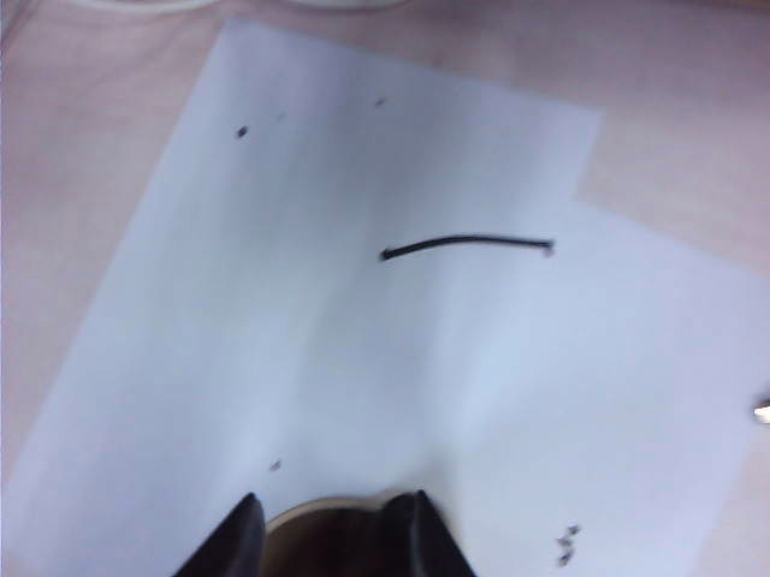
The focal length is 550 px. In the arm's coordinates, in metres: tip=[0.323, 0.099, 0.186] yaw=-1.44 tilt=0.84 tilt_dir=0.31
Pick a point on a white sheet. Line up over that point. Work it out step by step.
White sheet: at (361, 337)
Going straight down, the gripper lands at: (442, 464)
Error right in the picture: about -0.037 m
Error up in the picture: about 0.055 m
Picture right, in the arm's axes = (cos(yaw), sin(yaw)) = (cos(-1.44), sin(-1.44)) = (0.130, -0.991)
Picture up, in the arm's axes = (-sin(yaw), cos(yaw)) = (0.991, 0.130)
Move = error right * picture right + error up * picture up = -0.037 * (0.130, -0.991) + 0.055 * (0.991, 0.130) = (0.050, 0.044) m
Target = tip + move = (0.323, 0.099) + (0.050, 0.044) = (0.373, 0.143) m
Distance to move = sqrt(0.050^2 + 0.044^2) = 0.067 m
Lined up already (within 0.02 m)? 0.067 >= 0.02, so no
